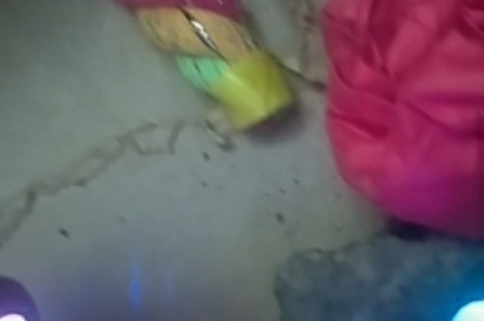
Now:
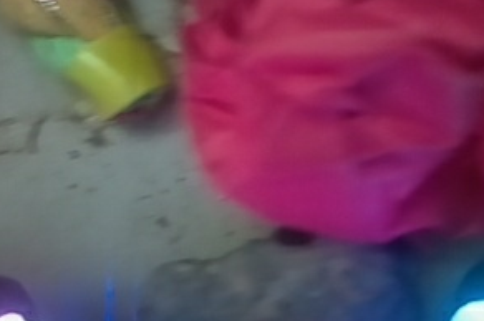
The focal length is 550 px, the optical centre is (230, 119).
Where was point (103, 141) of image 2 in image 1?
[231, 146]
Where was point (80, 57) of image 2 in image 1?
[224, 76]
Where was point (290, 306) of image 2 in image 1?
[410, 290]
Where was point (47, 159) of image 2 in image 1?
[182, 161]
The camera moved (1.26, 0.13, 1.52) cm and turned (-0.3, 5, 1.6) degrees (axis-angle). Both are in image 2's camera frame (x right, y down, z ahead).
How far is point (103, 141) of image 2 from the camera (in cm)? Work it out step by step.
Same point in image 1: (231, 146)
Lens distortion: small
With the camera's turn undone = (231, 146) rotated by (0.3, -5, -1.6) degrees = (184, 144)
Parallax in x = 184 − 103 = 81 px
Pixels from centre = 184 − 230 = -46 px
Depth = (focal length × move right − pixels from centre × move ahead) / parallax = (550 × 1.26 − (-46) × 1.52) / 81 = (693 − (-69.92)) / 81 = 762.92 / 81 = 9.4 cm
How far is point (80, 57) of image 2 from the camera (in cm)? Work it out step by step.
Same point in image 1: (224, 76)
Lens distortion: small
With the camera's turn undone = (224, 76) rotated by (0.3, -5, -1.6) degrees = (175, 74)
Parallax in x = 175 − 80 = 95 px
Pixels from centre = 175 − 230 = -55 px
Depth = (focal length × move right − pixels from centre × move ahead) / parallax = (550 × 1.26 − (-55) × 1.52) / 95 = (693 − (-83.6)) / 95 = 776.6 / 95 = 8.2 cm
